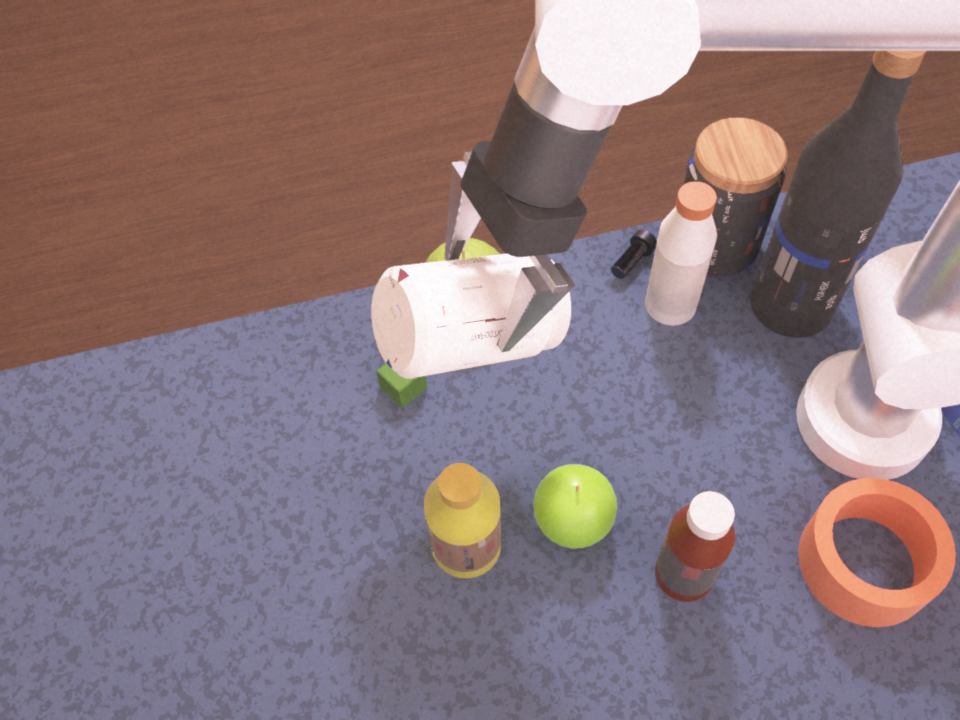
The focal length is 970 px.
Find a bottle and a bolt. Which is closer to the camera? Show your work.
Bottle: pixel (463, 521), depth ≈ 69.2 cm
Bolt: pixel (634, 252), depth ≈ 91.1 cm
Depths: 69.2 < 91.1
Answer: bottle
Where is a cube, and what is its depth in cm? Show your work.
Pixel: (400, 385)
Endpoints: (385, 364), (416, 395)
Size in pixels = √((416 − 385)² + (395 − 364)²) = 44 px
Real size ≈ 3.8 cm
Depth = focal length × real size / size in pixels = 970 × 3.8 / 44 = 83.8 cm
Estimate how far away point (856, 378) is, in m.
0.756
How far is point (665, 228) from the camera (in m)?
0.805
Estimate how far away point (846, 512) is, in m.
0.775
